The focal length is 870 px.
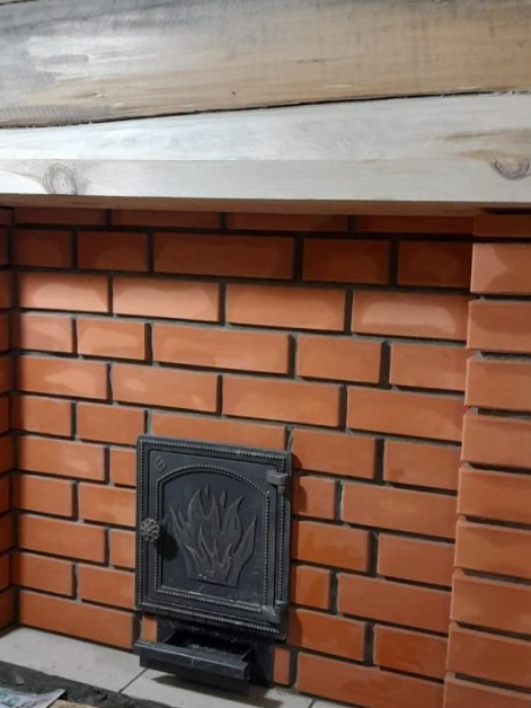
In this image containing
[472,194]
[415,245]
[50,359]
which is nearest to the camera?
[472,194]

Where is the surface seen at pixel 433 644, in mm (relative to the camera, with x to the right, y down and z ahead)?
(387, 669, 1984)

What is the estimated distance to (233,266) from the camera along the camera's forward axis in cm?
211

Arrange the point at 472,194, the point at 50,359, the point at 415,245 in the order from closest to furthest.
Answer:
the point at 472,194 < the point at 415,245 < the point at 50,359

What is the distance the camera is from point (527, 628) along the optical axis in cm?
175

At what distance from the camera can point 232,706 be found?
2.08 m

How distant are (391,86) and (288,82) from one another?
0.22 metres

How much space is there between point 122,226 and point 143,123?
298 mm

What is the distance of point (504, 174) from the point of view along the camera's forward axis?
62.0 inches

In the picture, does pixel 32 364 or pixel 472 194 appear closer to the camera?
pixel 472 194

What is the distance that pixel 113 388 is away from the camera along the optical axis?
227cm

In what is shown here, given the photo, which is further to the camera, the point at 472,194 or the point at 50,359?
the point at 50,359

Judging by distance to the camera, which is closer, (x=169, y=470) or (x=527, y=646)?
(x=527, y=646)

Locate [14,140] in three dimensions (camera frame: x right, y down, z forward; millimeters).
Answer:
(-621, -526, 2146)

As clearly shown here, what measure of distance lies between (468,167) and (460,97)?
0.24m

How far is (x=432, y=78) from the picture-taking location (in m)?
1.77

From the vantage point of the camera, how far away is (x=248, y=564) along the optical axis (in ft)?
6.97

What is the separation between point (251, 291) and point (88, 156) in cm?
50

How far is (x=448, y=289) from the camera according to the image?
75.5 inches

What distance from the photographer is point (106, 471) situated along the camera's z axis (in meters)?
2.30

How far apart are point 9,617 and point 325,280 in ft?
4.43

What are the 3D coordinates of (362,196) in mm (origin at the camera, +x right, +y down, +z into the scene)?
(186, -301, 1682)

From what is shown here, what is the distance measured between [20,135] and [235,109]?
575mm
